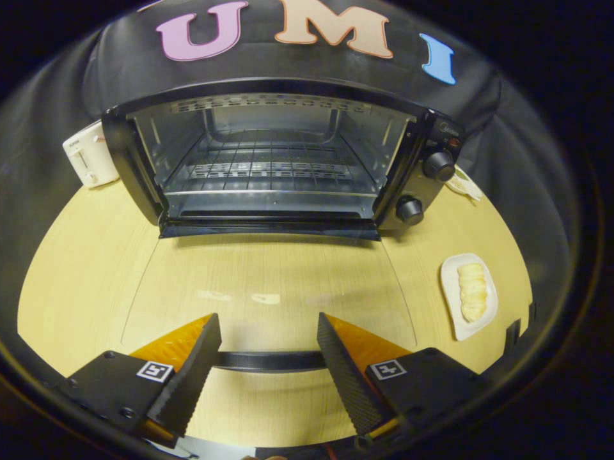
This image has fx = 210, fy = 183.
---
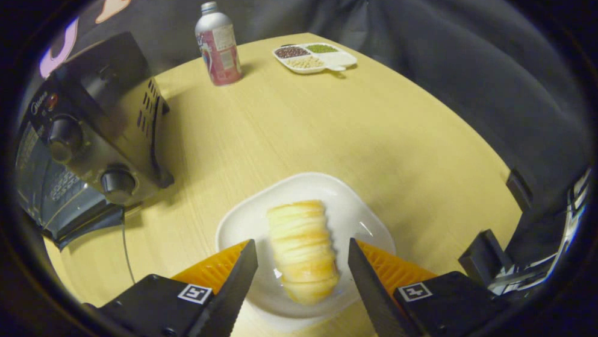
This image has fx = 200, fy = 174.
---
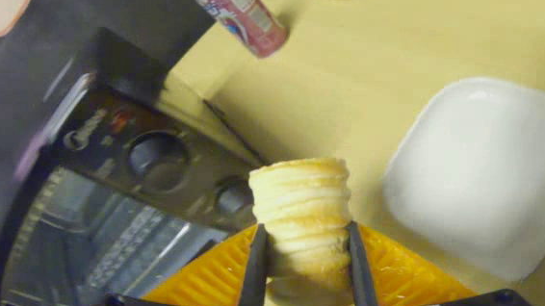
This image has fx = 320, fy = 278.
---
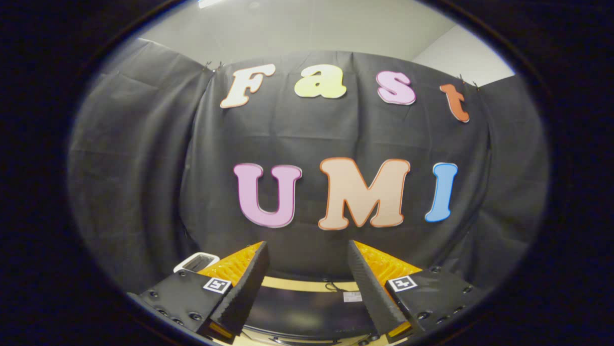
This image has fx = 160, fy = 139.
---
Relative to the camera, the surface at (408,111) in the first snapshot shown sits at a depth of 0.140 meters.
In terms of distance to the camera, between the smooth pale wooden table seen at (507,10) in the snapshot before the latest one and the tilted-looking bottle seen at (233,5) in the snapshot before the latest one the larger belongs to the tilted-looking bottle.
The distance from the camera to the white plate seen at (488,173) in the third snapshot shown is 0.185 meters.
